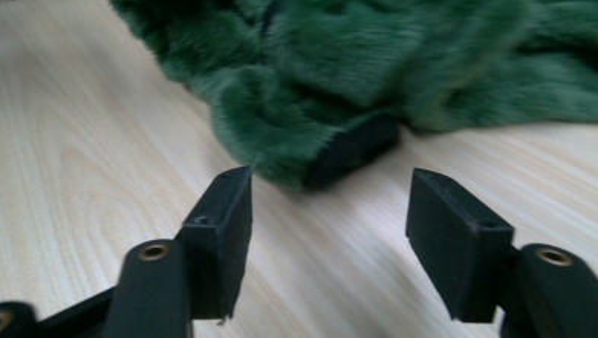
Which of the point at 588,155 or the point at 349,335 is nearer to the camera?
the point at 349,335

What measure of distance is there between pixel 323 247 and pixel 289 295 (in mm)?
22

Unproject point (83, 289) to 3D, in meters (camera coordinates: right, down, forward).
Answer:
(-0.085, 0.048, 0.131)

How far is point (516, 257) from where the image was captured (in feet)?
0.208

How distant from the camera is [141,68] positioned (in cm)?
20.0

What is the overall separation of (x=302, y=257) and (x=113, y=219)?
8.6 cm

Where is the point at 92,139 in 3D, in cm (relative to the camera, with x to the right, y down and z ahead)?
(-10.8, -1.5, 17.3)

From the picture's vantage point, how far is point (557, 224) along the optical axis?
4.72 inches

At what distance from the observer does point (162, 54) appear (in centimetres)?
17.2

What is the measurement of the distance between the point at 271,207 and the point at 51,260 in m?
0.096

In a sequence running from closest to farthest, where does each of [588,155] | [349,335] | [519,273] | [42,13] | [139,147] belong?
1. [519,273]
2. [349,335]
3. [588,155]
4. [139,147]
5. [42,13]

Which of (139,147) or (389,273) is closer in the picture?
(389,273)

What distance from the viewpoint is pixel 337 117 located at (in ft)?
0.457

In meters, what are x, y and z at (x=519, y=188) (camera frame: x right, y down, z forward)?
(0.085, 0.008, 0.128)

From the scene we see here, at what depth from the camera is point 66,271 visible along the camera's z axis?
136 mm

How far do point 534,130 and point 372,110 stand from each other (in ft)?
0.229

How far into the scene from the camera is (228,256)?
6.8 centimetres

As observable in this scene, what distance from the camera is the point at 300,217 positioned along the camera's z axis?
0.134 m

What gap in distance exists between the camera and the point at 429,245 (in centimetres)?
8.1

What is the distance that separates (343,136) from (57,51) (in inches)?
8.53

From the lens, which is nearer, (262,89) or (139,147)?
(262,89)

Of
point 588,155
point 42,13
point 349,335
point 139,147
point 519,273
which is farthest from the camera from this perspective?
point 42,13
